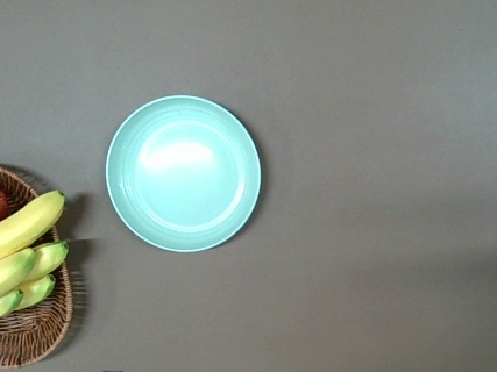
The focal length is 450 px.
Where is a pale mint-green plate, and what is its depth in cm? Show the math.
Pixel: (183, 173)
Edges: (183, 95), (183, 251)
Apparent size = 251 - 95 = 156 px
Real size ≈ 19.8 cm
Depth = focal length · real size / apparent size = 450 · 19.8 / 156 = 57.1 cm
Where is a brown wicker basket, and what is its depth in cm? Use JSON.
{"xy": [21, 344], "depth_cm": 61.9}
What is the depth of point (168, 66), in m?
0.58
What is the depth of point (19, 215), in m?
0.54
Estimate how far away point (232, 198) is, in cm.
59.2
